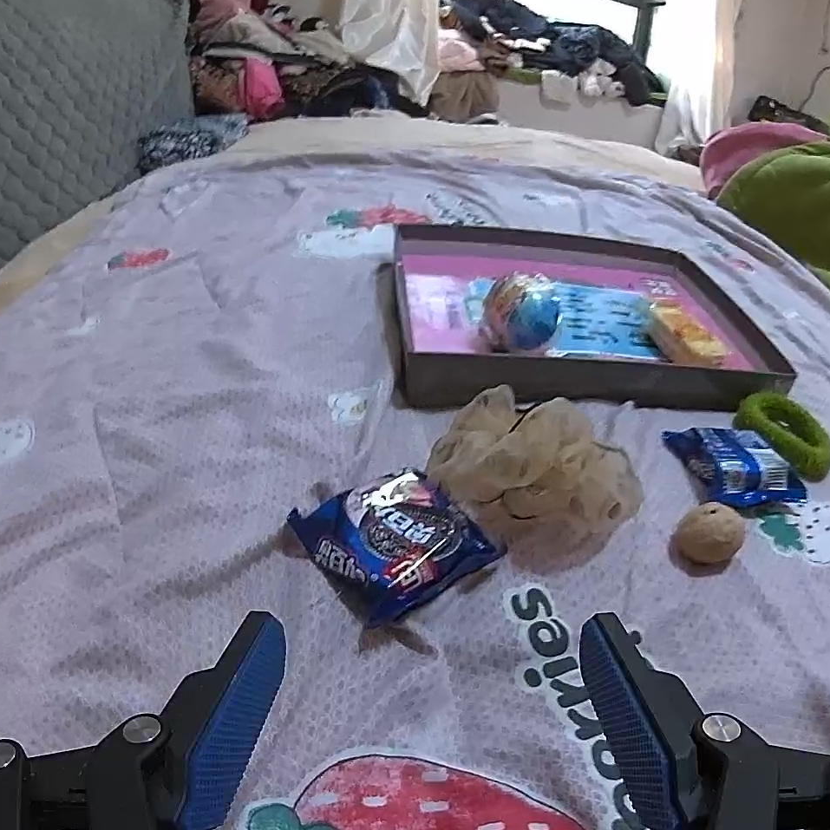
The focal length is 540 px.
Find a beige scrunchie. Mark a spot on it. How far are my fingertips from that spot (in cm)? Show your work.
Where the fingertips would meet: pixel (435, 618), depth ~ 13.1 cm
Beige scrunchie: pixel (539, 463), depth ~ 21.3 cm
Forward = object depth - fingertip depth = 21.3 - 13.1 = 8.2 cm
Right of the fingertips ~ 4.2 cm
Down from the fingertips ~ -4.1 cm
Straight-line distance = sqrt(forward**2 + right**2 + down**2) = sqrt(8.2**2 + 4.2**2 + (-4.1)**2) = 10.1 cm
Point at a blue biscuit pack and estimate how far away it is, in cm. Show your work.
Pixel: (390, 538)
Edges: (329, 575), (450, 502)
Size in pixels = sqrt((450 - 329)**2 + (575 - 502)**2) = 141 px
Actual size ~ 5.8 cm
Depth = focal length * actual size / size in pixels = 540 * 5.8 / 141 = 22.2 cm
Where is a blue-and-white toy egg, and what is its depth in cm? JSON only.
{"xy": [520, 303], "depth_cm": 32.7}
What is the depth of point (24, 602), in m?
0.179
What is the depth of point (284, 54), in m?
1.347
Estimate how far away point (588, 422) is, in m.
0.225
